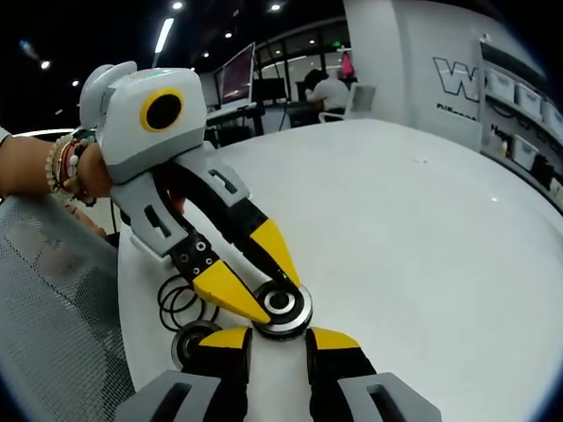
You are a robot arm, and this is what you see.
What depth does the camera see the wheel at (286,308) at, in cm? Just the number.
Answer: 11.4
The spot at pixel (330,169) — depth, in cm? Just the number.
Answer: 34.3
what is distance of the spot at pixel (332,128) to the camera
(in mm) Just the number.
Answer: 683
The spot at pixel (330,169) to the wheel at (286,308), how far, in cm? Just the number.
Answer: 27.9
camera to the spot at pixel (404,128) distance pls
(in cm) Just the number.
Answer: 76.7
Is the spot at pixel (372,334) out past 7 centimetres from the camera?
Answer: Yes
